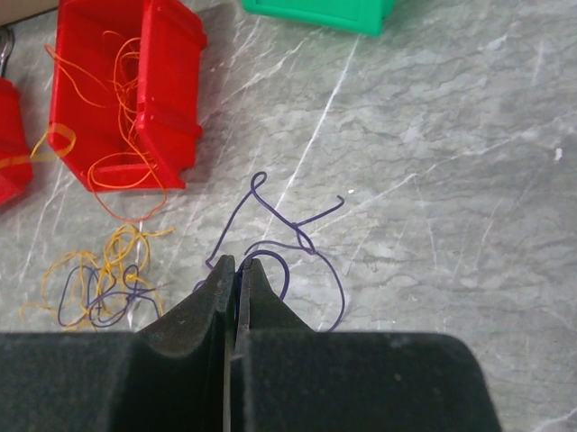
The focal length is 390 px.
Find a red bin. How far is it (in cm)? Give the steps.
Pixel: (98, 22)
Edges: (53, 91), (197, 98)
Size in pixels = √((197 - 53)² + (98 - 91)²) = 144 px
Real size ≈ 13.0 cm
Distance from the camera = focal length · real size / size in pixels = 390 · 13.0 / 144 = 35.2 cm
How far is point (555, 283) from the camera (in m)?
0.233
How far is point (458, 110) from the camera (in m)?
0.267
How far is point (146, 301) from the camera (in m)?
0.387
